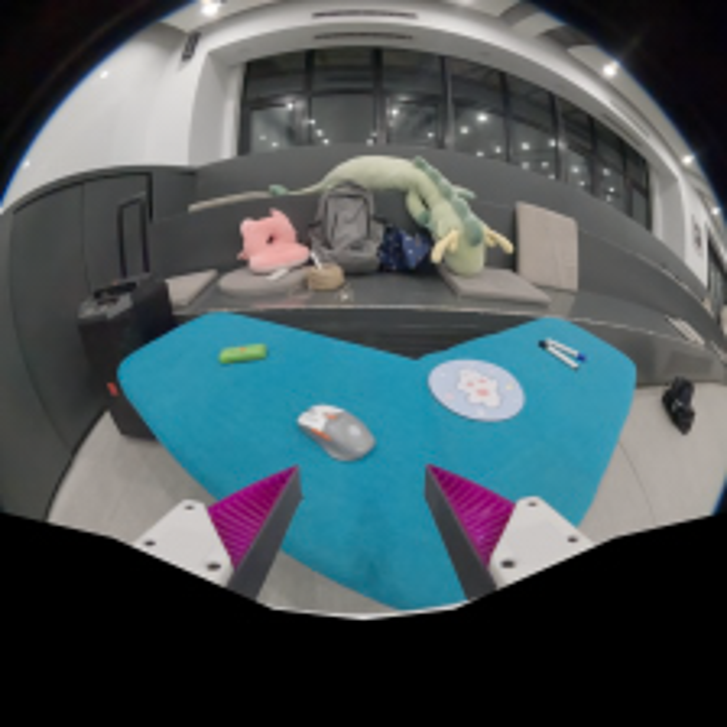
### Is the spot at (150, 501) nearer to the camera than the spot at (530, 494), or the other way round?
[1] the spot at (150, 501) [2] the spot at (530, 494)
2

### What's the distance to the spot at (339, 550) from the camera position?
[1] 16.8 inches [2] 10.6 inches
2

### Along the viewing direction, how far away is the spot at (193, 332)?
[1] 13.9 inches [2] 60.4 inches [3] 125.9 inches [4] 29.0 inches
4

